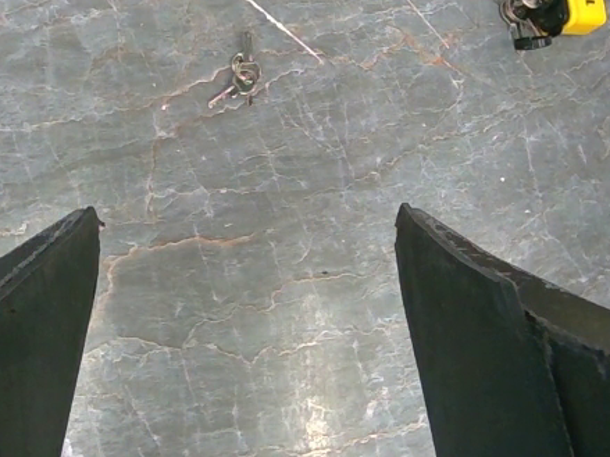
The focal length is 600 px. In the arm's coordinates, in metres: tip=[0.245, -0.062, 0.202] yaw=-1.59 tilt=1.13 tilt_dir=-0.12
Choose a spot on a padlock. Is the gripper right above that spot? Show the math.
Padlock: pixel (556, 6)
Spot straight below the gripper: (182, 261)
Offset right in the image ≈ 0.239 m
Offset up in the image ≈ 0.166 m
Image right, in the arm's axes = (cos(yaw), sin(yaw)) = (cos(-1.59), sin(-1.59)) = (-0.019, -1.000)
Image up, in the arm's axes = (-sin(yaw), cos(yaw)) = (1.000, -0.019)
Move = offset right × image right + offset up × image up = 0.239 × (-0.019, -1.000) + 0.166 × (1.000, -0.019) = (0.161, -0.242) m
Goal = tip + move = (0.245, -0.062) + (0.161, -0.242) = (0.406, -0.304) m
Length of the move = √(0.161² + (-0.242)²) = 0.291 m
Lined up (within 0.02 m)? 0.291 ≥ 0.02, so no
